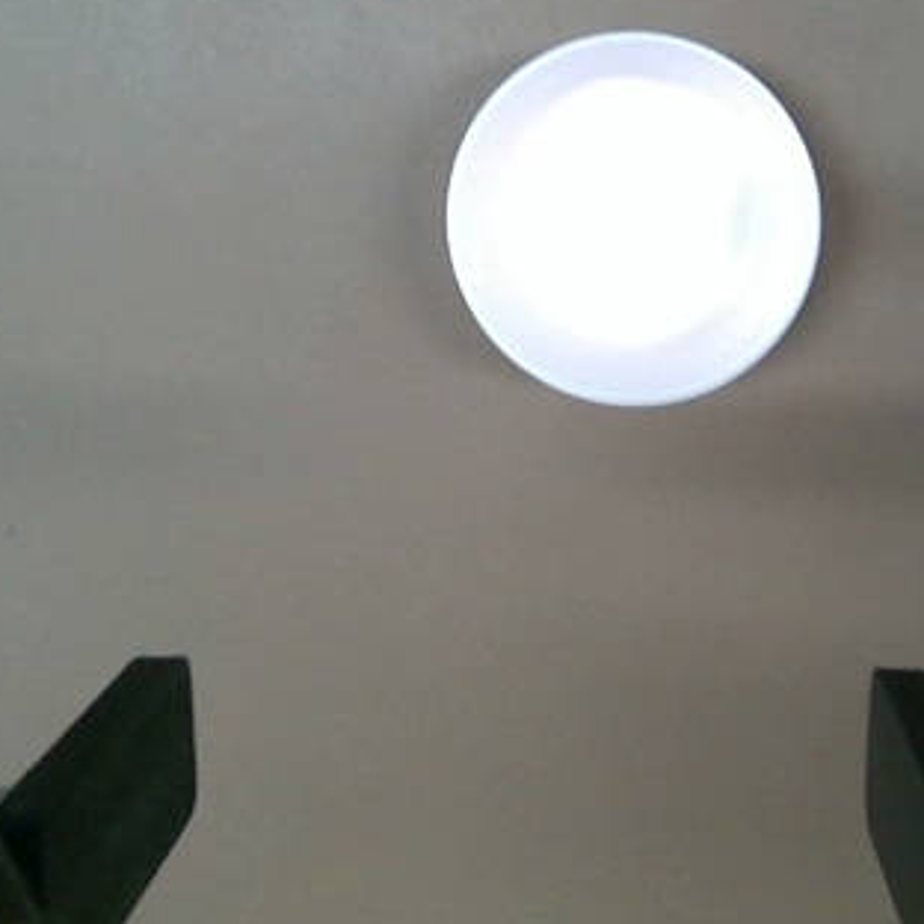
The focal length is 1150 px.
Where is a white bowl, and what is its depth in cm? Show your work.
Location: (632, 176)
Opposite edges: (448, 219), (818, 219)
Span in the image = 818 - 448 = 370 px
Actual span: about 12.2 cm
Depth = focal length * actual span / span in the image = 1150 * 12.2 / 370 = 37.9 cm
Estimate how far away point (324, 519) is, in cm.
43.6
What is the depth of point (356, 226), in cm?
41.8
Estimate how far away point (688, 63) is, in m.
0.374
